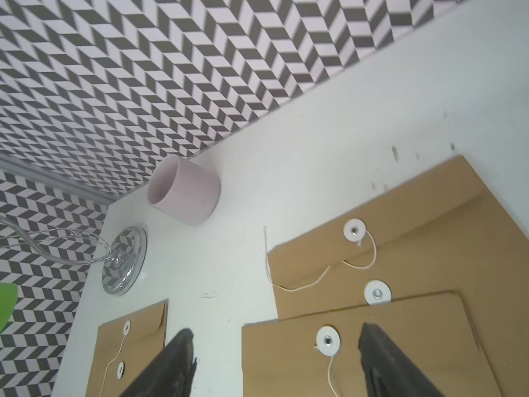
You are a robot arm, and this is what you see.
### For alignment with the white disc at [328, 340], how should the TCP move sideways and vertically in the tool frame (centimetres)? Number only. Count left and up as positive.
(-6.3, -13.3)

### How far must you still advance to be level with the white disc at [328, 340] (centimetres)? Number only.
9.1

